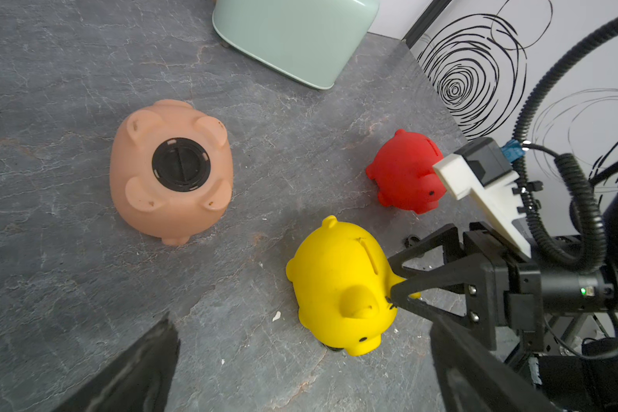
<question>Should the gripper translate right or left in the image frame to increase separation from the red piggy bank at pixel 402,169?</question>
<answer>Left.</answer>
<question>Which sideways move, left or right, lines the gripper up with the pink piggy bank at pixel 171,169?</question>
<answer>Left.</answer>
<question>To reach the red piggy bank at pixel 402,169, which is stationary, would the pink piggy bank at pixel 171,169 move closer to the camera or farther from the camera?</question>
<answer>Farther.</answer>
